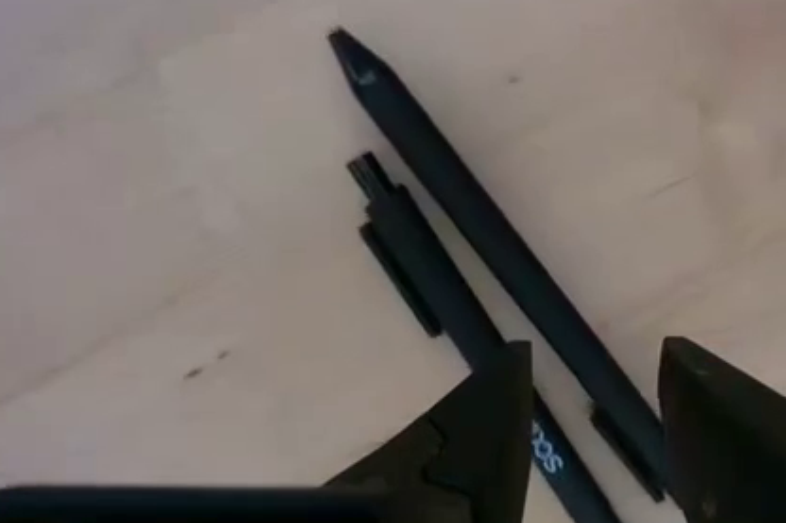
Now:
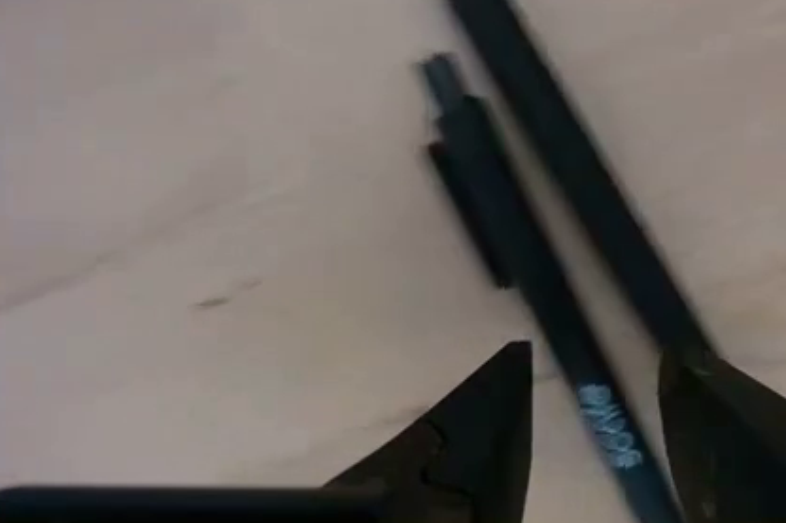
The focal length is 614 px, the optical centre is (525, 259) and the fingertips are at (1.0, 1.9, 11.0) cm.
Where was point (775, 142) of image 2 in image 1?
[646, 193]
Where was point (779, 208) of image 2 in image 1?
[655, 247]
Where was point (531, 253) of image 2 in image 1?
[459, 303]
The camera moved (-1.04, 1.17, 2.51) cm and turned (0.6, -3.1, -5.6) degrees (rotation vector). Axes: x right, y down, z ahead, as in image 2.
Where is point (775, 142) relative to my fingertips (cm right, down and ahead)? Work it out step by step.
Match in image 1: (646, 193)
Lens distortion: small
Corrected for the turn = (646, 193) rotated by (-0.6, 3.1, 5.6) degrees = (686, 213)
Shift in x = 686 - 775 = -89 px
Pixels from centre = 686 - 525 = 161 px
Depth = (focal length * move right - pixels from centre * move ahead) / shift = (614 * (-1.04) - 161 * 2.51) / (-89) = (-638.56 - 404.11) / (-89) = -1042.67 / (-89) = 11.7 cm
Right of the camera = (x - centre x) * depth / focal length = (775 - 525) * 11.7 / 614 = 4.8 cm
Down from the camera = (y - centre y) * depth / focal length = (142 - 259) * 11.7 / 614 = -2.2 cm
From the fingertips = (right, down, depth) - fingertips = (4.8, -2.2, 11.7) - (1.0, 1.9, 11.0) = (3.8, -4.1, 0.7) cm
Between the fingers? no
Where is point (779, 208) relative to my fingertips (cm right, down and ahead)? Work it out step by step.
Match in image 1: (655, 247)
Lens distortion: small
Corrected for the turn = (655, 247) rotated by (-0.6, 3.1, 5.6) degrees = (690, 268)
Shift in x = 690 - 779 = -89 px
Pixels from centre = 690 - 525 = 165 px
Depth = (focal length * move right - pixels from centre * move ahead) / shift = (614 * (-1.04) - 165 * 2.51) / (-89) = (-638.56 - 414.15) / (-89) = -1052.71 / (-89) = 11.8 cm
Right of the camera = (x - centre x) * depth / focal length = (779 - 525) * 11.8 / 614 = 4.9 cm
Down from the camera = (y - centre y) * depth / focal length = (208 - 259) * 11.8 / 614 = -1.0 cm
From the fingertips = (right, down, depth) - fingertips = (4.9, -1.0, 11.8) - (1.0, 1.9, 11.0) = (3.9, -2.9, 0.8) cm
Between the fingers? no
